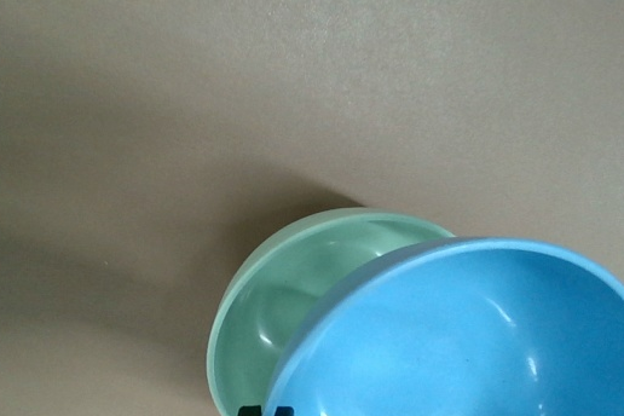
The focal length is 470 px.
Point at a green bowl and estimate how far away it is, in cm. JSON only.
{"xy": [279, 282], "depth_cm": 23.9}
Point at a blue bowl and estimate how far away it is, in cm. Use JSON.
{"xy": [486, 371], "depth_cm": 18.4}
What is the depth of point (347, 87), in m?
0.219
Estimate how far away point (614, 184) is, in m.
0.271
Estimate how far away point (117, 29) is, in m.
0.191
